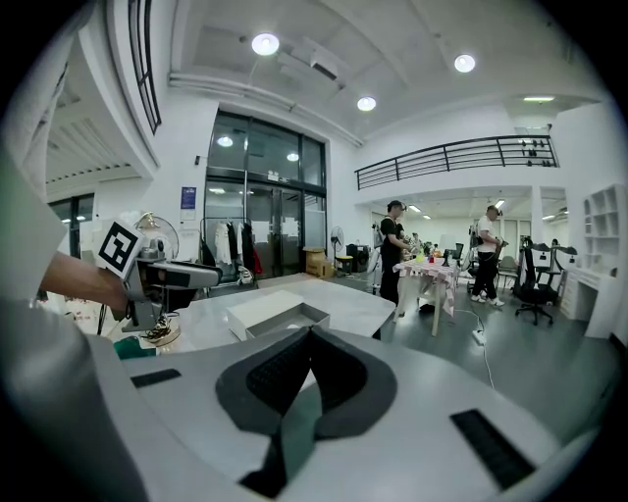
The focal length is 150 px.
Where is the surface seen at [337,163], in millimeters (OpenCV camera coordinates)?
(769, -3053, 4460)

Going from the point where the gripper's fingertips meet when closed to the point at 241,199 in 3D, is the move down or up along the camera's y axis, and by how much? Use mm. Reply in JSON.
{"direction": "up", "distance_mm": 1335}

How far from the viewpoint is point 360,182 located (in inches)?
196.76

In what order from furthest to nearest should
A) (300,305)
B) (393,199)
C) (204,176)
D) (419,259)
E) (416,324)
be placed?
(393,199), (204,176), (419,259), (416,324), (300,305)

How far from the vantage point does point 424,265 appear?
1471 millimetres

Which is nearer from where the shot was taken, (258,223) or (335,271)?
(258,223)

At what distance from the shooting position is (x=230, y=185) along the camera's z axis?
2936mm

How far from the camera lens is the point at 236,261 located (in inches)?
121.38

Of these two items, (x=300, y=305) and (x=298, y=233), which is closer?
(x=300, y=305)

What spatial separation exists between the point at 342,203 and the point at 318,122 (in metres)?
2.721

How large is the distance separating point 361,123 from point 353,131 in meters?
0.440

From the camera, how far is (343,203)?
15.603 ft

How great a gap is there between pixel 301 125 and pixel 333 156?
1385 millimetres

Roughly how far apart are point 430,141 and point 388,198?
2.127 meters

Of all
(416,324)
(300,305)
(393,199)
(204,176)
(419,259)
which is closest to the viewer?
(300,305)

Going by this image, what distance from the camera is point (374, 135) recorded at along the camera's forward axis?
4260 mm

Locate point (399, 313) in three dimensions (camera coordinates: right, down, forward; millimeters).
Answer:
(1158, 794, 1763)

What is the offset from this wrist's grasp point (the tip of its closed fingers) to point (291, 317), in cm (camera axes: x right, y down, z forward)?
(-7.3, 17.3, 40.2)

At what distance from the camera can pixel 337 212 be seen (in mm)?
4595

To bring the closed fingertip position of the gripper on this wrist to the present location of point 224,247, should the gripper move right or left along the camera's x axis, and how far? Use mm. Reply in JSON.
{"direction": "left", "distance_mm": 1717}

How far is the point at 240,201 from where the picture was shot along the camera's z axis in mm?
3123

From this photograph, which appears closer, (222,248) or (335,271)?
(222,248)

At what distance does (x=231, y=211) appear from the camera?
3.014 m

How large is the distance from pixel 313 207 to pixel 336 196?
0.834m

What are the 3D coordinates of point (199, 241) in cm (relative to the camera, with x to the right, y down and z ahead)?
(-218.3, -24.6, 241.9)

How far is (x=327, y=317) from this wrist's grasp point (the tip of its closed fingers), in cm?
37.8

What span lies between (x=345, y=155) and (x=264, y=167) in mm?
3033
